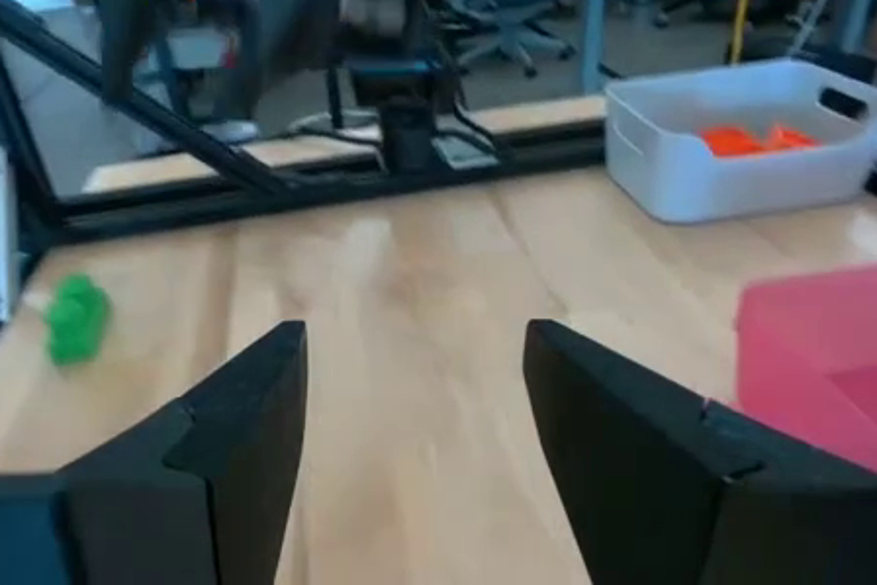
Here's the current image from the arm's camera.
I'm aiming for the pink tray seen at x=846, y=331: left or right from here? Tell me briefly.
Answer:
right
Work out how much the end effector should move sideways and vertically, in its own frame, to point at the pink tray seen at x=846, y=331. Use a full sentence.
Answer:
It's 258 mm right and 114 mm down in the gripper's frame.
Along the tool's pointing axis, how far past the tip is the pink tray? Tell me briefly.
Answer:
About 209 mm along the axis.
